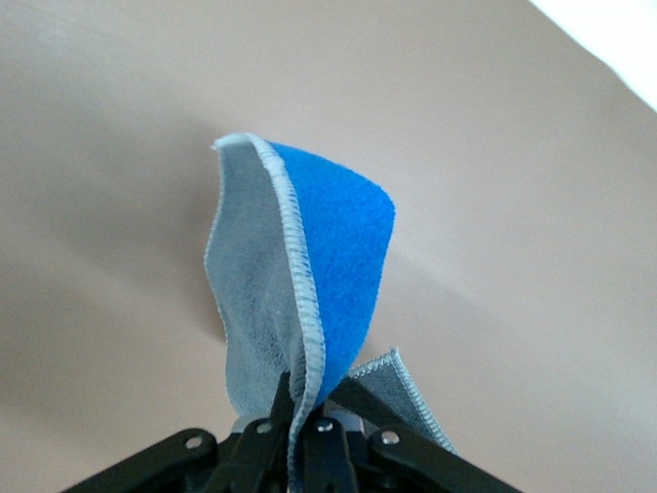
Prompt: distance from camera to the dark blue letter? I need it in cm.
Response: not visible

Prompt: How long would a straight line from the surface at x=159, y=307 to the surface at x=508, y=327 be? I need it in cm.
Response: 31.5

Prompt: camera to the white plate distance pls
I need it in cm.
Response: not in frame

Prompt: Looking at this photo, what's the depth of the cloth? I need it in cm.
Response: 15.9

Prompt: Depth reading at the surface at x=336, y=281? I need it in cm.
Response: 16.4

